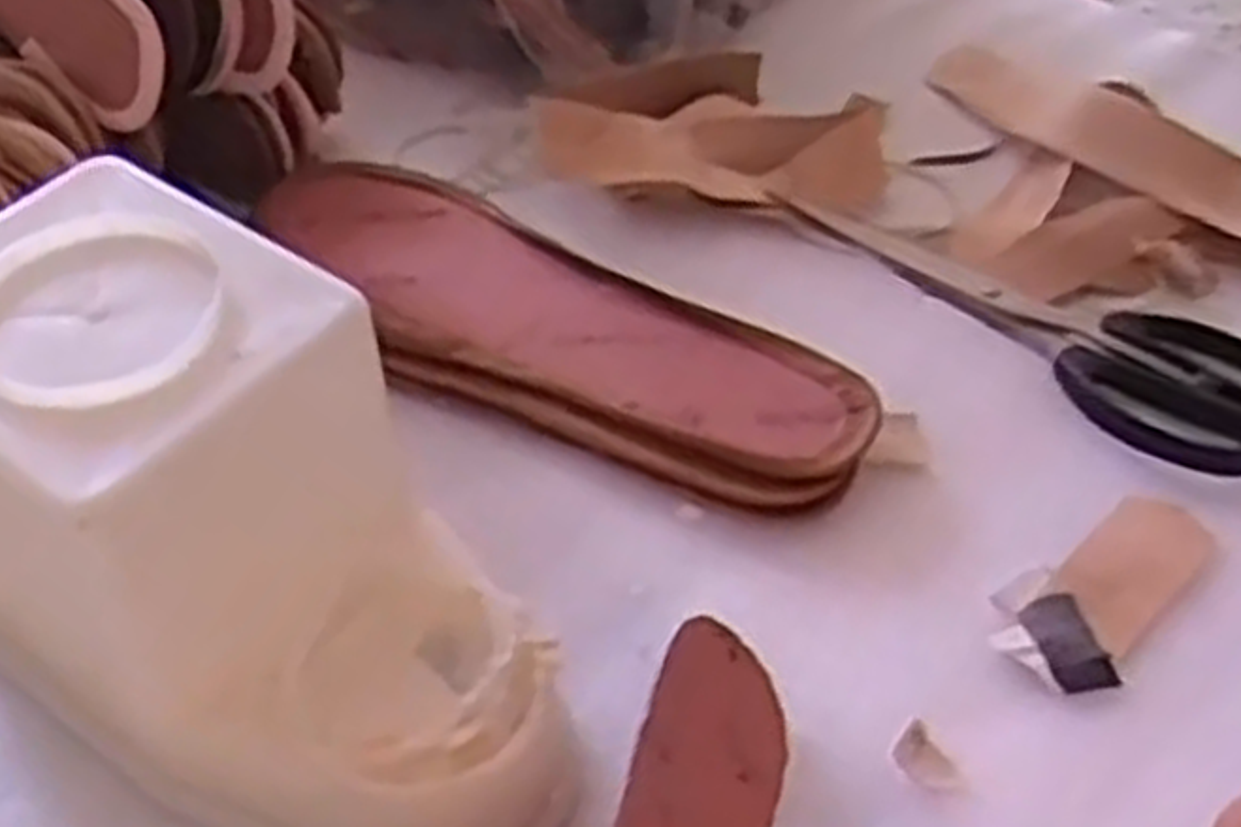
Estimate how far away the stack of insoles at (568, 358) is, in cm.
50.9
